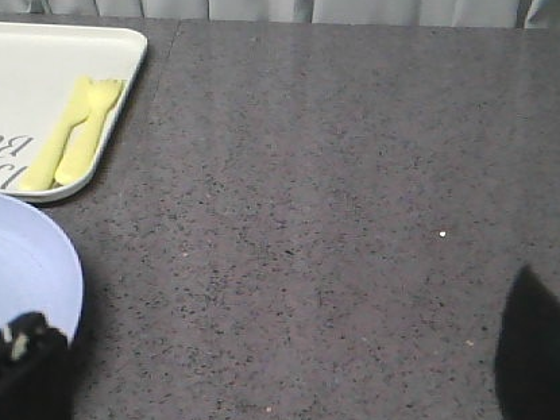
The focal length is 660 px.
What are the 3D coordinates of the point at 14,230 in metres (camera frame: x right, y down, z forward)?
(-0.167, 0.013, 0.418)

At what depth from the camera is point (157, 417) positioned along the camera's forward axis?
0.343 meters

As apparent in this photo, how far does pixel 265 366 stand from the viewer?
0.369 meters

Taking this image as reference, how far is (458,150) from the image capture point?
1.748ft

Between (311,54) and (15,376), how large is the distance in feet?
1.934

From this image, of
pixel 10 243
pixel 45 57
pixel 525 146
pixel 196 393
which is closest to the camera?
pixel 196 393

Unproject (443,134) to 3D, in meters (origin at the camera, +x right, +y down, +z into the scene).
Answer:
(0.135, -0.063, 0.551)

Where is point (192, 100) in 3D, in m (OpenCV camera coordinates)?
(-0.077, -0.096, 0.580)

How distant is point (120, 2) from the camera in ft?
2.299

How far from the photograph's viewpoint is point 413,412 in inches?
13.83

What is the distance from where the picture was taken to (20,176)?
48.4 centimetres

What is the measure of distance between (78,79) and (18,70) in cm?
6.2

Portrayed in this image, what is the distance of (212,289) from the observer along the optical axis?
1.344 feet

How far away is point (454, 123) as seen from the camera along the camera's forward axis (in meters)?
0.564

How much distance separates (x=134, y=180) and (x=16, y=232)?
10.0cm

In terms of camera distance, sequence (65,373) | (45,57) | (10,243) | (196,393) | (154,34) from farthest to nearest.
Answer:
(154,34) > (45,57) > (10,243) > (196,393) > (65,373)

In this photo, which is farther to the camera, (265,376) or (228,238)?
(228,238)

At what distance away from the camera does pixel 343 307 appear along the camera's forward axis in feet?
1.322

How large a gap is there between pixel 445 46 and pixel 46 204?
0.427 metres

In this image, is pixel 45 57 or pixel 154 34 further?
pixel 154 34

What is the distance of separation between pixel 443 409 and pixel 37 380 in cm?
28.7

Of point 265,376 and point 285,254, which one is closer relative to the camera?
point 265,376

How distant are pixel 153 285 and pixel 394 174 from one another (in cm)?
20.4
